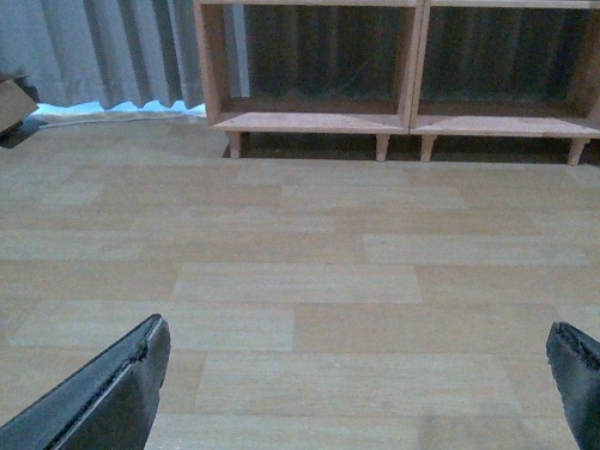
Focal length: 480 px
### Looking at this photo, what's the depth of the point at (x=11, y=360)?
about 78.5 centimetres

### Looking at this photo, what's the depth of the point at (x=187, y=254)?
about 104.3 centimetres

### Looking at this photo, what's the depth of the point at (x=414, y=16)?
about 129.3 centimetres

